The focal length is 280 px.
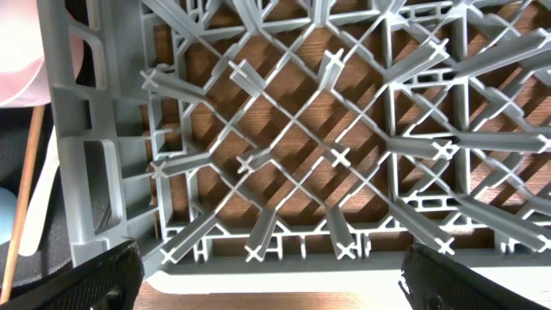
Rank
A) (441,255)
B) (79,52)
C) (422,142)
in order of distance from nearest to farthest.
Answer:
(441,255) → (422,142) → (79,52)

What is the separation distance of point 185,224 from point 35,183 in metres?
0.159

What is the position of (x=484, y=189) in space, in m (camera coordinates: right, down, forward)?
(0.166, 0.027, 0.218)

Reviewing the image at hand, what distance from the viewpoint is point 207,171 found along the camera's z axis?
0.259 metres

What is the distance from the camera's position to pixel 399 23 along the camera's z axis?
21.6 cm

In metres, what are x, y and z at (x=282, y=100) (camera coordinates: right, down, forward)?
(0.008, -0.048, 0.246)

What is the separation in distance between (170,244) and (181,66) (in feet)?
0.484

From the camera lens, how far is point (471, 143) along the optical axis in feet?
0.657

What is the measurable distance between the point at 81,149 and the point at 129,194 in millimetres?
59

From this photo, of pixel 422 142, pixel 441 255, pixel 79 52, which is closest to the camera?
pixel 441 255

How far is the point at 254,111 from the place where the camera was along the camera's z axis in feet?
0.818

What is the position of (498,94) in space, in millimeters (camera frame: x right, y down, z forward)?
(167, -44, 204)

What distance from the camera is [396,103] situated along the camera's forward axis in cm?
23.2

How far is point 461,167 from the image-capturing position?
0.222 meters

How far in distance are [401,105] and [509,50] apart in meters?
0.082

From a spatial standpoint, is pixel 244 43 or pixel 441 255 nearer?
pixel 441 255

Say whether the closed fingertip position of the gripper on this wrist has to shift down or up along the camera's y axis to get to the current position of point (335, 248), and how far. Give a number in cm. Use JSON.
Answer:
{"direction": "down", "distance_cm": 2.0}

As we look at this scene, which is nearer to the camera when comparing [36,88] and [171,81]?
[171,81]

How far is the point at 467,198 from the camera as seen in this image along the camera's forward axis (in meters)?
0.216

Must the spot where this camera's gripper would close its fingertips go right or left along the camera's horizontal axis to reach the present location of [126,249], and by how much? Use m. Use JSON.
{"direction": "left", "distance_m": 0.045}

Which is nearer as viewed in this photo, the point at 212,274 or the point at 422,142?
the point at 422,142

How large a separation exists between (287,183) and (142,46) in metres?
0.172

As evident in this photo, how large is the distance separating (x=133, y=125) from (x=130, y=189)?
0.173ft

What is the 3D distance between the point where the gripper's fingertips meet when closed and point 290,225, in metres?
0.163

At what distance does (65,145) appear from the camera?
0.163 m

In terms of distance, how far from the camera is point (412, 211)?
0.654 feet

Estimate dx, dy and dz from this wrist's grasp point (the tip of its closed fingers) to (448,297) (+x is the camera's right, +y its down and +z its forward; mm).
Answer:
(46, 3, -22)
